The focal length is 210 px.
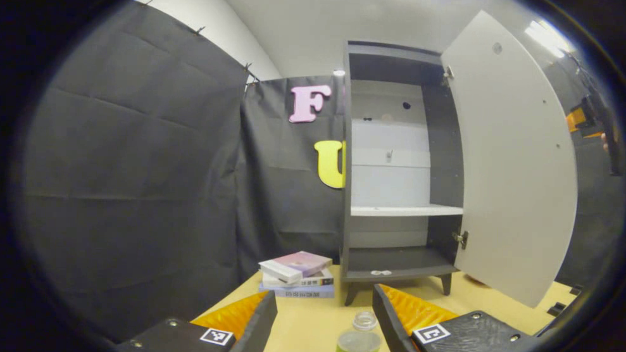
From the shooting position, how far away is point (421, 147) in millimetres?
800

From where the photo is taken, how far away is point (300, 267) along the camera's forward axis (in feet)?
2.16

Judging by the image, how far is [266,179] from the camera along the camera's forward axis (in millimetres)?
1185

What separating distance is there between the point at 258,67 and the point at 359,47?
237.3 centimetres

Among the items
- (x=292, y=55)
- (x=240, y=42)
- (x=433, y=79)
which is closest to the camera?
(x=433, y=79)

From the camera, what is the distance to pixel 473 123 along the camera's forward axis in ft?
1.41

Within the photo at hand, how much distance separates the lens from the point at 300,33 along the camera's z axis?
7.161 feet

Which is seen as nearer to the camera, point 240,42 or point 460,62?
point 460,62

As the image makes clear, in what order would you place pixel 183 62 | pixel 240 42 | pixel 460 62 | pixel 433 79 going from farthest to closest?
pixel 240 42
pixel 183 62
pixel 433 79
pixel 460 62

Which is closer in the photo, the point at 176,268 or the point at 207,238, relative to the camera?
the point at 176,268

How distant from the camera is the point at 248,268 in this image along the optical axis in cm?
112.5

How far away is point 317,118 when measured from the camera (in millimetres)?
1306

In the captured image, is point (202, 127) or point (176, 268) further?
point (202, 127)

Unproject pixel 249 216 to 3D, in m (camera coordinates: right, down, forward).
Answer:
(-0.393, 0.277, 1.172)

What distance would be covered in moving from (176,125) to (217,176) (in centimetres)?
41.4

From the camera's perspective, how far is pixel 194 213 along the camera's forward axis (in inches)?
34.58

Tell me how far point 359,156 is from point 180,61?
43.04 inches

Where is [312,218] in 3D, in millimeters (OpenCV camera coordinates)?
(-4, 277, 1129)

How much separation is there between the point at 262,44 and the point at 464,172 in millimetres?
3246

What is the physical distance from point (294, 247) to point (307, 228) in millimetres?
159

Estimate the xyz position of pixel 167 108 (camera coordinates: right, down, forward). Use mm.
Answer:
(-691, -371, 727)

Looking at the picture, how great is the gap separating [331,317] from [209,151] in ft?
3.50

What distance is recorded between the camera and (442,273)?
1.444ft
